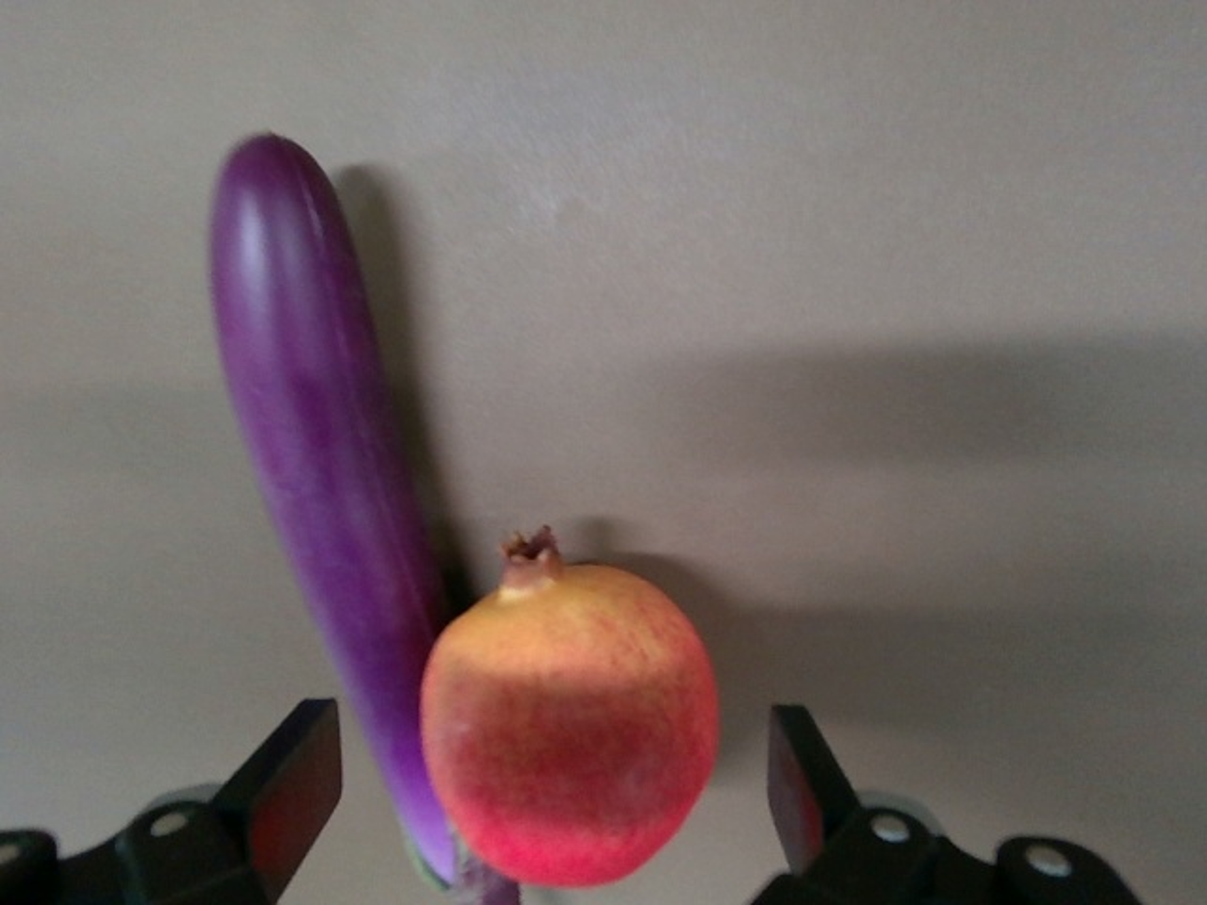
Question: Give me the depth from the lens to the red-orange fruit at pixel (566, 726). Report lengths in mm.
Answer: 158 millimetres

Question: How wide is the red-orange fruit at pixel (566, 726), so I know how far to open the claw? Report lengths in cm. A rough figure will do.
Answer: 7 centimetres

